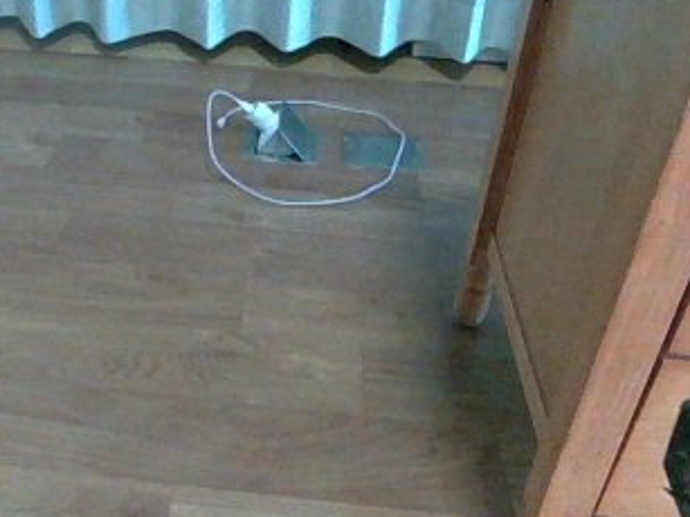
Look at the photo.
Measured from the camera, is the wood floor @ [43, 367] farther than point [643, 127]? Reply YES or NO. YES
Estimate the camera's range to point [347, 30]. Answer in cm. 167.8 centimetres
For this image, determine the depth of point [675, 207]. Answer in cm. 53.3 centimetres
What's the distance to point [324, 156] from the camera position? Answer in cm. 138.6 centimetres
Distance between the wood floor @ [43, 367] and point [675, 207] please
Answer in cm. 63.9 centimetres
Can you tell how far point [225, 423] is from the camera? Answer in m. 0.879 metres
